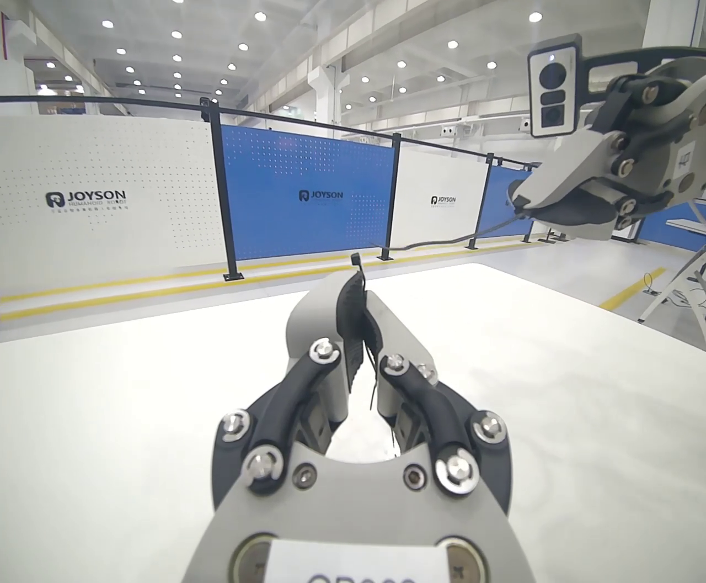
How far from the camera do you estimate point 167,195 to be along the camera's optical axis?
1.655 meters

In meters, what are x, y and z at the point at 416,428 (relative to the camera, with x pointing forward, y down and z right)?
(0.076, 0.040, 0.017)

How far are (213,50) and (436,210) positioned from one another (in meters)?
5.072

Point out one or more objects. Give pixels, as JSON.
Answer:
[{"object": "thin black strap", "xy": [458, 239]}]

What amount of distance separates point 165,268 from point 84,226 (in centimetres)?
49.7

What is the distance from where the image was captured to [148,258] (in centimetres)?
175.1

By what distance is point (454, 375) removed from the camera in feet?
1.048

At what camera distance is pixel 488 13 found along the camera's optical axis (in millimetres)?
3795

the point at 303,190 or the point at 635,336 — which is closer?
the point at 635,336

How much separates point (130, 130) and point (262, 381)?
1995mm

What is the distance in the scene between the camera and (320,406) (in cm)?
8.6

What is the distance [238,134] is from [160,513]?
2107 mm

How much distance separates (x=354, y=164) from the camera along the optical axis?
2235mm

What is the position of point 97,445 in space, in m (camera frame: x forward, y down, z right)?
(0.205, 0.131, -0.222)

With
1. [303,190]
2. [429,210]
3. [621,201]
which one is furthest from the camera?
[429,210]

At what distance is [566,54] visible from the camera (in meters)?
0.165

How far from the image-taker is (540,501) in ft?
0.618

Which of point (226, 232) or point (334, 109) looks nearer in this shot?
point (226, 232)
